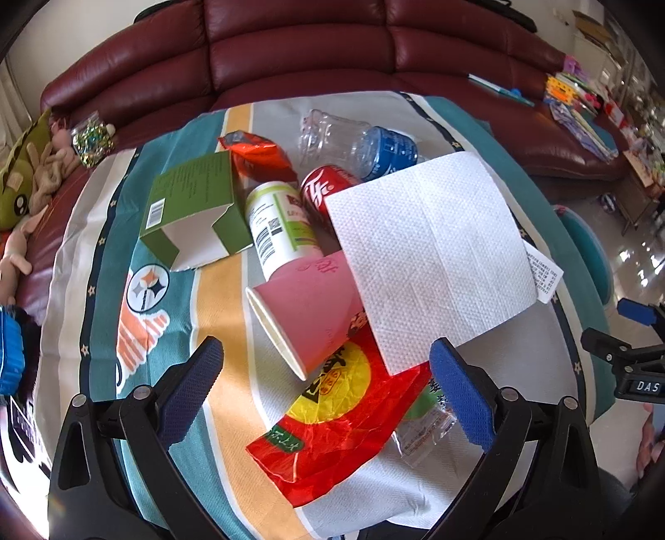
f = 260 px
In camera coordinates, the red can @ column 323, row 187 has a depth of 8.3 in.
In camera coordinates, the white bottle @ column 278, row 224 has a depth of 7.6 in.
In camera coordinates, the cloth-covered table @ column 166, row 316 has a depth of 8.1 in.
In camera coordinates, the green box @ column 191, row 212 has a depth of 7.5 in.
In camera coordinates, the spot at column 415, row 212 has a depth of 6.8 in.
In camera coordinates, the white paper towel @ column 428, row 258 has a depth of 6.4 in.
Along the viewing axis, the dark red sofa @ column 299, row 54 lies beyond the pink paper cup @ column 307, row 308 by 20.5 in.
